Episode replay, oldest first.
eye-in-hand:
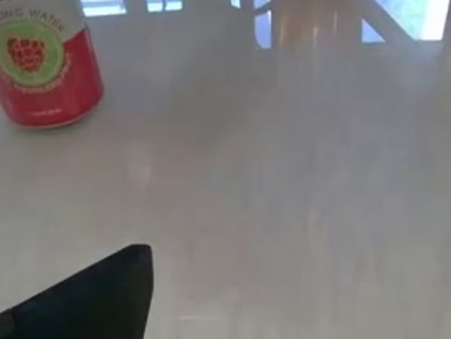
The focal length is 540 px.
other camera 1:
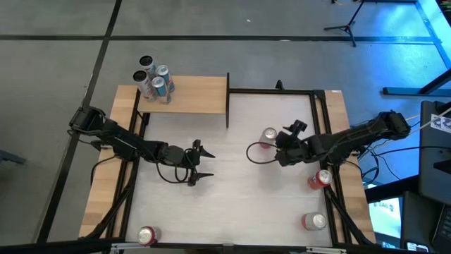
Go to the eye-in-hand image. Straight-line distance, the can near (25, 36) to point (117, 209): 11.5 cm.
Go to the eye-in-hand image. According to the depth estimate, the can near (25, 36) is 31.7 cm from the camera.
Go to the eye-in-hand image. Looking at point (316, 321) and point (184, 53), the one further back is point (184, 53).
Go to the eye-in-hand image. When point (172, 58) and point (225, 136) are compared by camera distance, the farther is point (172, 58).
